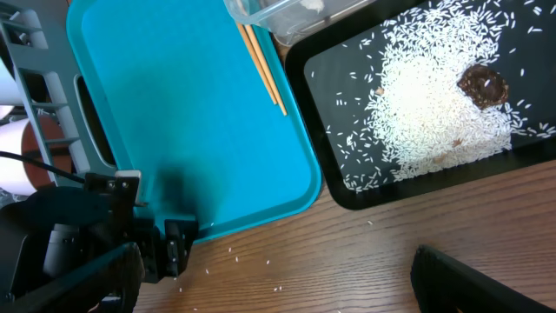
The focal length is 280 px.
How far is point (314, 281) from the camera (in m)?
0.36
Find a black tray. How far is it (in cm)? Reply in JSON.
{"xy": [533, 151], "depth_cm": 25.6}
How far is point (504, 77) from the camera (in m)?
0.26
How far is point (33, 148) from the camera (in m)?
0.36
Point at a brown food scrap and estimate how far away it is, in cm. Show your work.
Pixel: (483, 85)
Opposite edges: (468, 70), (501, 103)
Size in the image = √((501 − 468)² + (103 − 70)²) = 47 px
Physical size ≈ 4.2 cm
Depth = focal length × physical size / size in the image = 280 × 4.2 / 47 = 25.0 cm
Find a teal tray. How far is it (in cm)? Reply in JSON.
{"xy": [197, 129], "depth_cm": 39.5}
